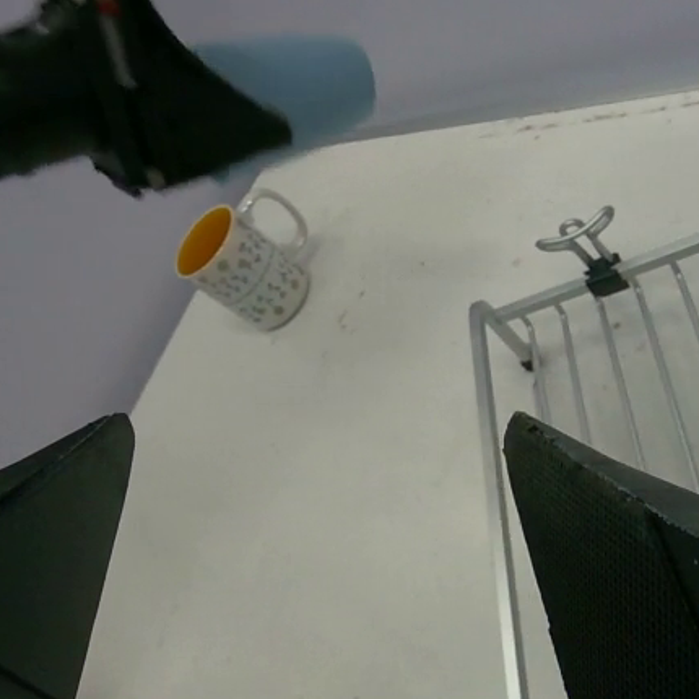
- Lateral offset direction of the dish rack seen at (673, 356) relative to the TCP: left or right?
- right
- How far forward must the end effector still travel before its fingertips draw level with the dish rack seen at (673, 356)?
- approximately 16.9 cm
